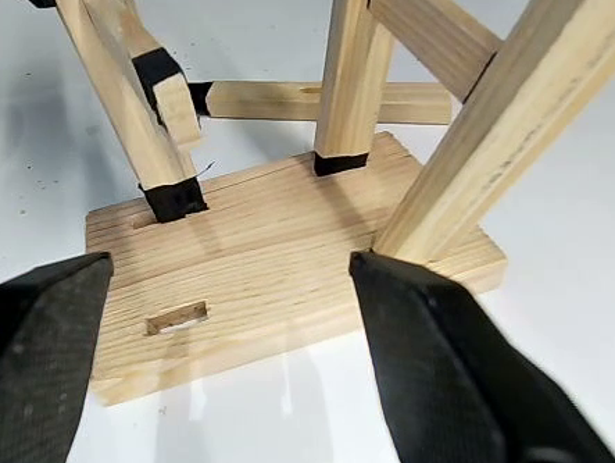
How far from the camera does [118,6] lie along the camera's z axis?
0.536ft

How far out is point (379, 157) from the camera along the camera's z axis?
305 mm

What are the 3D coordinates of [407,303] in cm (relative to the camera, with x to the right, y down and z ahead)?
(1.7, 1.3, 7.7)

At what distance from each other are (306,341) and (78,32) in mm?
191

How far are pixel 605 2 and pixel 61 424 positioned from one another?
169mm

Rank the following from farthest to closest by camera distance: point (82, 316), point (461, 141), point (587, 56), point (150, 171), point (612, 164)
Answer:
point (612, 164)
point (150, 171)
point (461, 141)
point (587, 56)
point (82, 316)

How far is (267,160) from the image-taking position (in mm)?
346

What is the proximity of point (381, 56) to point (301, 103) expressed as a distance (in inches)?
5.19

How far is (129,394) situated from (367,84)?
22.2cm

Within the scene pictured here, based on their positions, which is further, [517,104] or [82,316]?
[517,104]

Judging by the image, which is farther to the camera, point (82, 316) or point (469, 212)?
point (469, 212)

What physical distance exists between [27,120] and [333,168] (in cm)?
32.5

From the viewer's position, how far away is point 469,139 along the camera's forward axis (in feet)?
0.58

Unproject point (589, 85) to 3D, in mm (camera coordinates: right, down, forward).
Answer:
(92, -48, 154)

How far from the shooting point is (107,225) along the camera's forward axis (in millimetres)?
272

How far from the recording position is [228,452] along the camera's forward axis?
201mm

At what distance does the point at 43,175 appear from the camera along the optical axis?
1.115ft

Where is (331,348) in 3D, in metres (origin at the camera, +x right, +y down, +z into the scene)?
(0.013, 0.065, 0.236)

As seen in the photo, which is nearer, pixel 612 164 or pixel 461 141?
pixel 461 141

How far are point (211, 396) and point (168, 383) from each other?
0.03 meters

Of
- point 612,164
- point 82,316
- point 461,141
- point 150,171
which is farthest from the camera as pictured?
point 612,164

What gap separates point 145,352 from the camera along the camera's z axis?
21.2cm

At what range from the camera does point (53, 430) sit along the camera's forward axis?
0.07m
